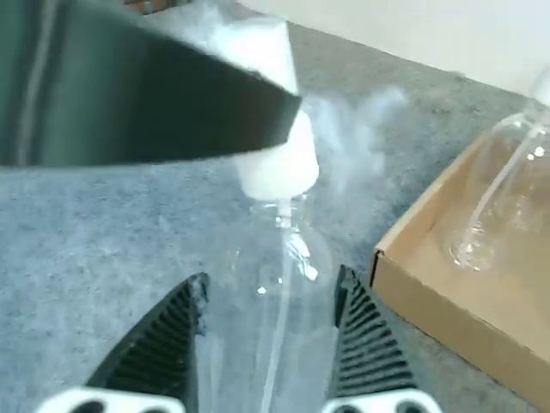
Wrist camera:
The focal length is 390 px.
> Please identify which of the spot at (354, 101) and the spot at (187, 233) is nearest the camera.
The spot at (187, 233)
> What distance is the spot at (358, 183) from the camera at?
30.4 centimeters
> Quick one: the spot at (36, 330) or the spot at (418, 155), which is farther out from the camera?
The spot at (418, 155)
> What distance is the spot at (140, 352) from the camera at?
8.4 centimeters
> How far back from the lens is the spot at (463, 283)?
23.4 centimeters
